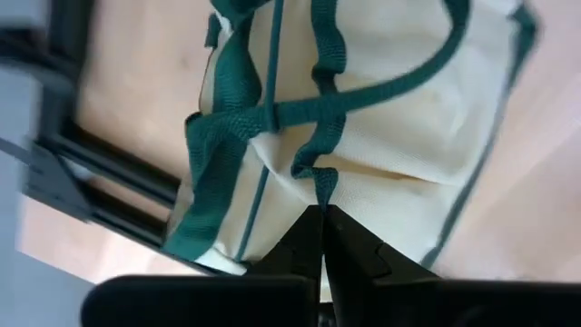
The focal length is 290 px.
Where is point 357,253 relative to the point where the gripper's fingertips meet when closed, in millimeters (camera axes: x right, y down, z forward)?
(5, 1, -41)

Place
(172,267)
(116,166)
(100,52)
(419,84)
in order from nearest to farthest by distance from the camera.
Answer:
(419,84) → (100,52) → (116,166) → (172,267)

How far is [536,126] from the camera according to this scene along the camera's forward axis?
0.685 feet

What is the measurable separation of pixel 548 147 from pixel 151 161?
0.32m

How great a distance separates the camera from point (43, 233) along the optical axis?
318 millimetres

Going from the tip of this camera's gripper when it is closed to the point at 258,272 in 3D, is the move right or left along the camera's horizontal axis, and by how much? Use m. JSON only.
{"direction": "left", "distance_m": 0.017}

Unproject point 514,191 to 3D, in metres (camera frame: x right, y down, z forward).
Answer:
(0.177, 0.020, 0.232)

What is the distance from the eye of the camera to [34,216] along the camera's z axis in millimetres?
305

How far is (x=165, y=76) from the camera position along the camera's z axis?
0.22 metres

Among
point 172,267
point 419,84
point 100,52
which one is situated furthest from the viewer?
point 172,267

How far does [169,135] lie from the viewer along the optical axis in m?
0.25

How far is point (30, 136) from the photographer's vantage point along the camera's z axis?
25.1cm

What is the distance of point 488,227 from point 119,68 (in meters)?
0.33

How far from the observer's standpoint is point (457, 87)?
194 millimetres

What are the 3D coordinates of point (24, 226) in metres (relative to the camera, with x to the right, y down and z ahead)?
(-0.291, 0.065, 0.315)

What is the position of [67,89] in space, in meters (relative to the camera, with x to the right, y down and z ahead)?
(-0.163, -0.055, 0.209)

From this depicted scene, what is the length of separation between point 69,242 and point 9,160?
0.10m

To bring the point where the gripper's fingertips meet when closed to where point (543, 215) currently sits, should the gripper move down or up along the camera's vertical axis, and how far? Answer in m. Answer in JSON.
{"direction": "down", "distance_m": 0.021}

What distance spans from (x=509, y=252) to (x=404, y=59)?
203 millimetres

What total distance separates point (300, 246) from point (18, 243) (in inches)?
16.39

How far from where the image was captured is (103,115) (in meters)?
0.24

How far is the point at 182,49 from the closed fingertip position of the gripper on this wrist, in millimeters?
171

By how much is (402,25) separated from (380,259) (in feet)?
0.55

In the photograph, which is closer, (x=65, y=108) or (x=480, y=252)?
(x=65, y=108)

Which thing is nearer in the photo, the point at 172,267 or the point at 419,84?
the point at 419,84

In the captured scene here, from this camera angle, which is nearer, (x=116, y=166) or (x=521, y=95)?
(x=521, y=95)

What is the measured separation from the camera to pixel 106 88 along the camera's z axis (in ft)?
0.76
